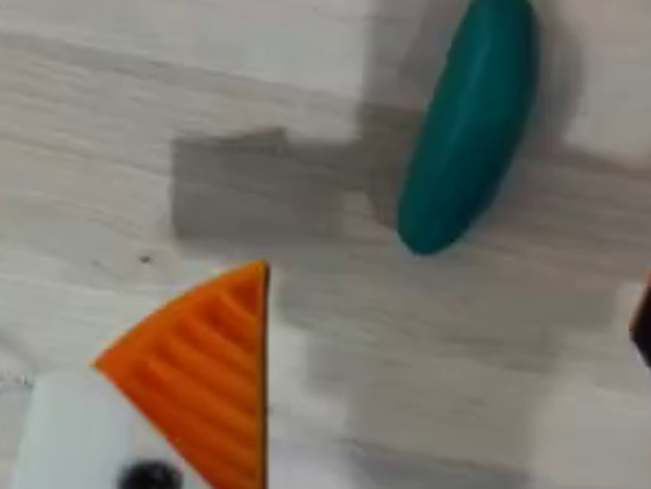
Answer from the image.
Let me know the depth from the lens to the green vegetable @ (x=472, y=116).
10.9 inches
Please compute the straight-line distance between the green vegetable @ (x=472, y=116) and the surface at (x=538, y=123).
1.6 inches
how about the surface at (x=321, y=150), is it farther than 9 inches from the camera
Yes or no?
yes
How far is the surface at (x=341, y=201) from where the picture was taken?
12.2 inches
